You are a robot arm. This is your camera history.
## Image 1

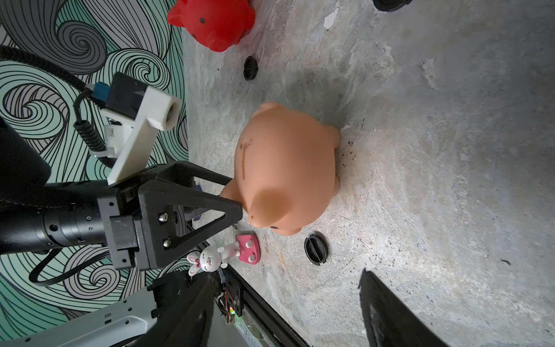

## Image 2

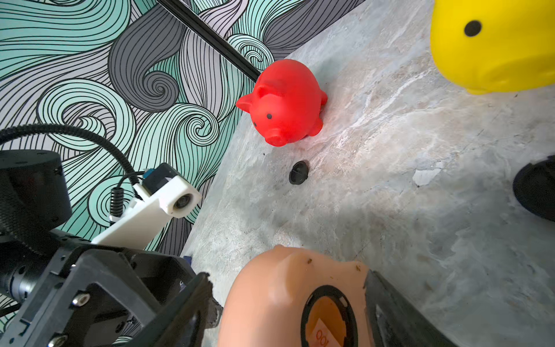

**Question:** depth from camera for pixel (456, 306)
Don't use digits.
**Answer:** thirteen centimetres

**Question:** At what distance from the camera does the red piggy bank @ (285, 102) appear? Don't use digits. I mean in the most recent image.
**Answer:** twenty-six centimetres

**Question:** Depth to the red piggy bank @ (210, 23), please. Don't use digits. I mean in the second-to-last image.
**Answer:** twenty-eight centimetres

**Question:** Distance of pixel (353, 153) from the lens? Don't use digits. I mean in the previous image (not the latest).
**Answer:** twenty-one centimetres

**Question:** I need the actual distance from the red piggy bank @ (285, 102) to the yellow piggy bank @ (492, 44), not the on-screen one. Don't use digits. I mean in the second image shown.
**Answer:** nineteen centimetres

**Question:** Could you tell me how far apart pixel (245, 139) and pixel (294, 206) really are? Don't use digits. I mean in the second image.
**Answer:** thirty-one centimetres

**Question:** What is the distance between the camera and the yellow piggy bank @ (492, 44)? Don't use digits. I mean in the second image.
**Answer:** eleven centimetres

